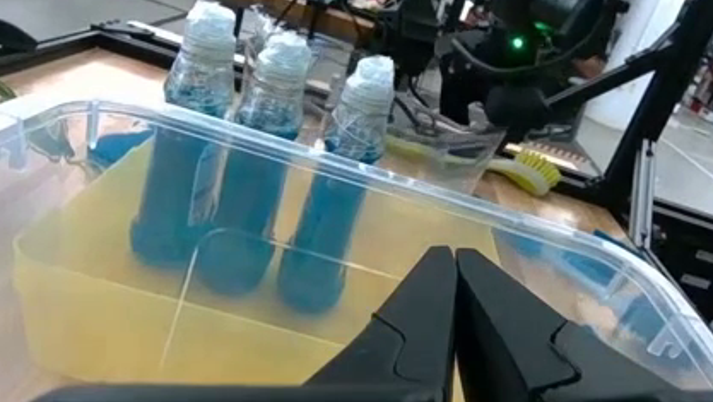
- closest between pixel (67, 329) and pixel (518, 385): pixel (518, 385)
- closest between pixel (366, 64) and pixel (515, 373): pixel (515, 373)
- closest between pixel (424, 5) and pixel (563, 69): pixel (563, 69)
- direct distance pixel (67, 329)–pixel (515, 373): 263 mm
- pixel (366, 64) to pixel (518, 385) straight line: 308 mm
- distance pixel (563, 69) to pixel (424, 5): 215 mm
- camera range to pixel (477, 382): 84 mm
